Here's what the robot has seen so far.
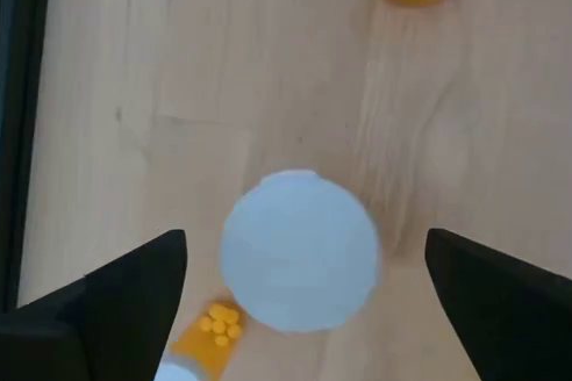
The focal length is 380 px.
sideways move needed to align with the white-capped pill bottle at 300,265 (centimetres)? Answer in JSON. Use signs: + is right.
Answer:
{"right_cm": -0.3}
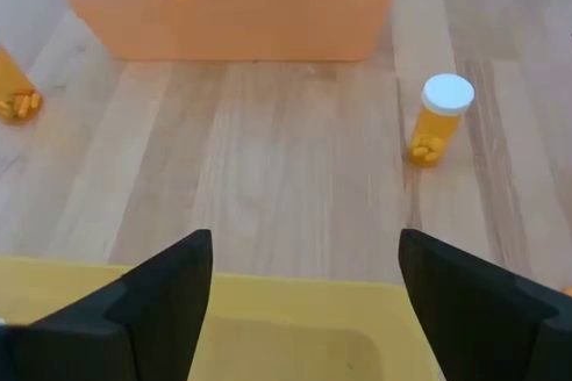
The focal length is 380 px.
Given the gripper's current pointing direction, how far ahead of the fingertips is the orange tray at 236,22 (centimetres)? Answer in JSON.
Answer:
{"estimate_cm": 21.4}
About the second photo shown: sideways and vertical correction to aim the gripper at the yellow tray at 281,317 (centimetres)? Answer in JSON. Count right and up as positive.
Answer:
{"right_cm": -0.6, "up_cm": -8.9}
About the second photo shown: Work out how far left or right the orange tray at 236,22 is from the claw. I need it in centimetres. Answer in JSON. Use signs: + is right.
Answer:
{"right_cm": -4.0}
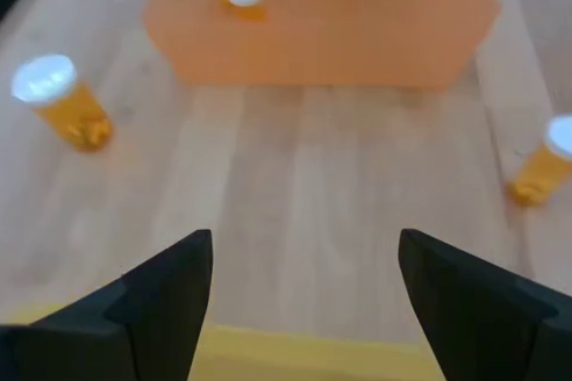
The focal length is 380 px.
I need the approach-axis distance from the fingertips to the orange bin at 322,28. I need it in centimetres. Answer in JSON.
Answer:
{"estimate_cm": 18.2}
